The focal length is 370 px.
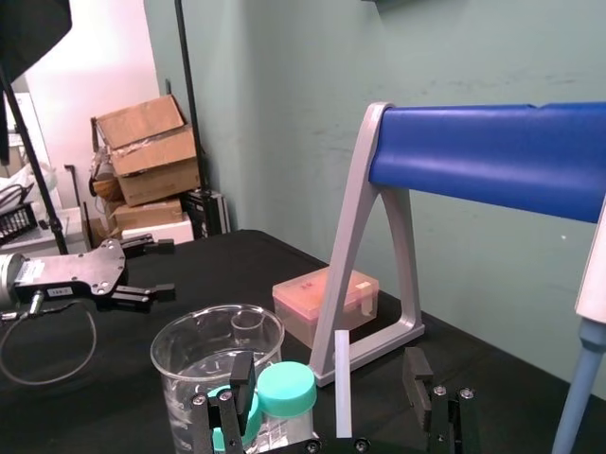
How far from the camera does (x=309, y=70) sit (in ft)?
3.443

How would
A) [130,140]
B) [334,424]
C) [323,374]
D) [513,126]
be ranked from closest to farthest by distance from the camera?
1. [513,126]
2. [334,424]
3. [323,374]
4. [130,140]

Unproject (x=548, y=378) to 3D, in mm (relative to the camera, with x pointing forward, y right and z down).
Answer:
(376, 246, 149)

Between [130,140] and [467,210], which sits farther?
[130,140]

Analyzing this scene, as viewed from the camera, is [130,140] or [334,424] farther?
[130,140]

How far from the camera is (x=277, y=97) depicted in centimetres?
123.0

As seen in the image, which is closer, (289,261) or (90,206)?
(289,261)

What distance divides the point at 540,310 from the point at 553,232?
5.75 inches

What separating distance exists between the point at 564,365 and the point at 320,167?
753 mm

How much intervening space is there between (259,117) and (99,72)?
5.194ft

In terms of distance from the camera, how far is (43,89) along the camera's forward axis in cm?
221.5

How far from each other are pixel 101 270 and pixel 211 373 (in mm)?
185

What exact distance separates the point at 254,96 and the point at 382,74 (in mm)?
662

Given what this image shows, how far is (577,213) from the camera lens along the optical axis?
21.7cm

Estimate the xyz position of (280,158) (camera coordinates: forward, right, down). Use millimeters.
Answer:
(1302, -91, -261)

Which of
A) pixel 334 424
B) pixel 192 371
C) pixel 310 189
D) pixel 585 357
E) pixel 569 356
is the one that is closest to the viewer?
pixel 585 357

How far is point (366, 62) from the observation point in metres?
0.860

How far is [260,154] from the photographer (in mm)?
1425

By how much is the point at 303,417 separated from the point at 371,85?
80.5 cm

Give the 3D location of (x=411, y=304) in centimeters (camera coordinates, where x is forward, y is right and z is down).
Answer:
(44.6, 12.5, 8.5)

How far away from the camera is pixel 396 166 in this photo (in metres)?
0.321

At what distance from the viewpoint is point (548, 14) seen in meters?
0.537

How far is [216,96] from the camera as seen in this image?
167.5 centimetres
